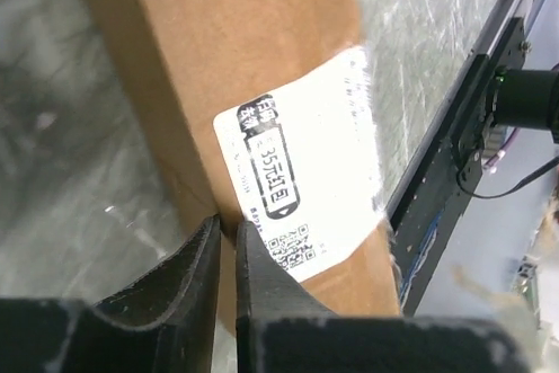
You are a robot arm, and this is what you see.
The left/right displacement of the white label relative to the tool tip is 23 millimeters to the right.
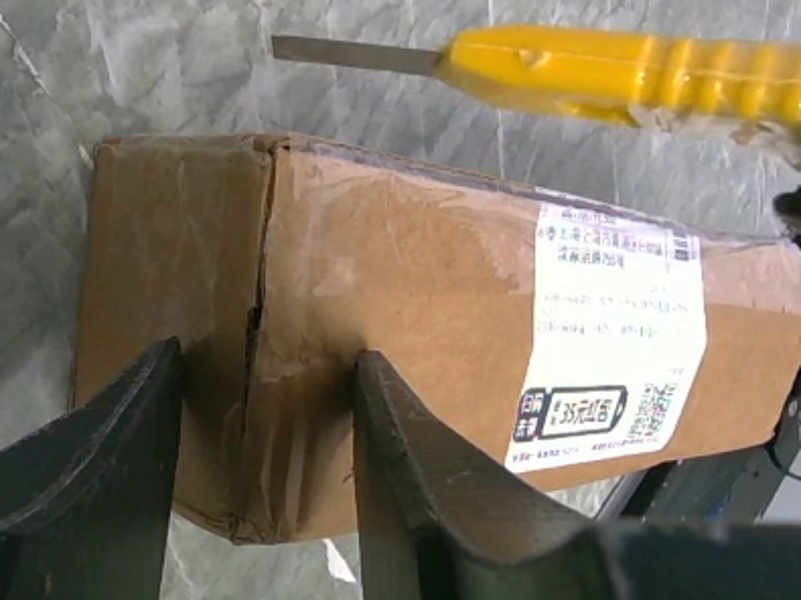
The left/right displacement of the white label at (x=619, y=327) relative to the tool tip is 85 millimeters to the right.
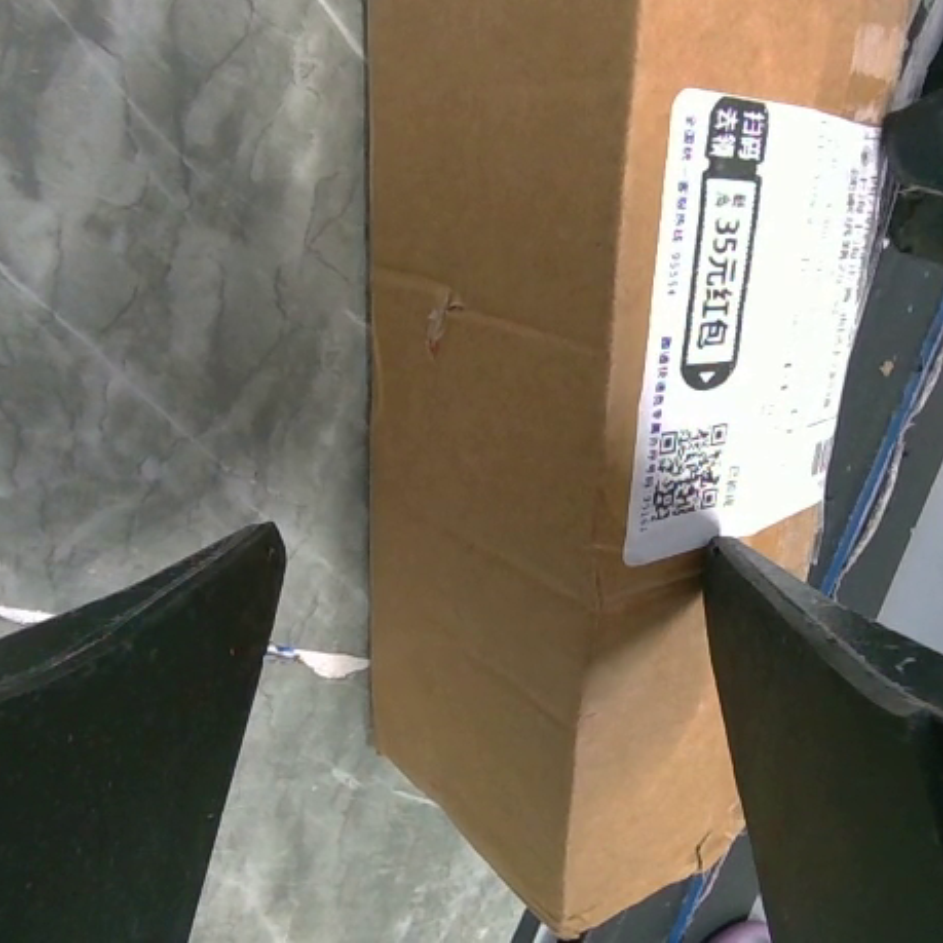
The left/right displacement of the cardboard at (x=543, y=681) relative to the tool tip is 10 millimeters to the right.
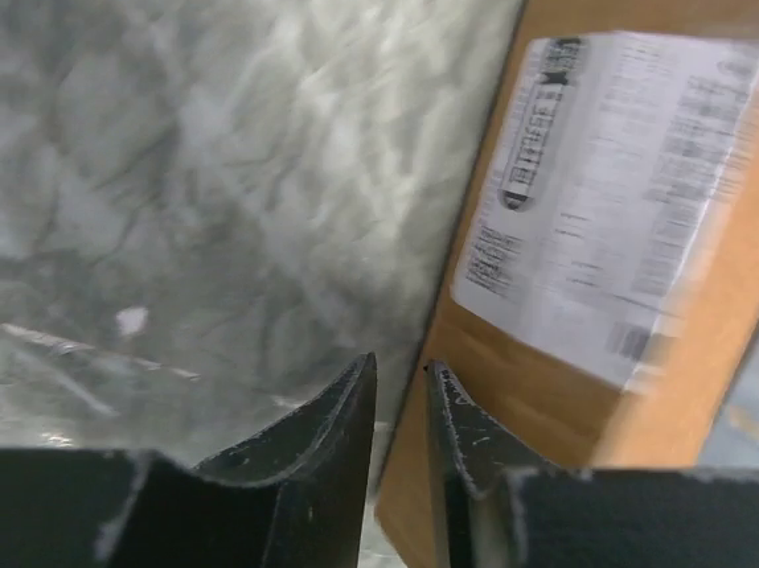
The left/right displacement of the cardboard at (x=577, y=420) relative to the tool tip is 43 millimeters to the right.
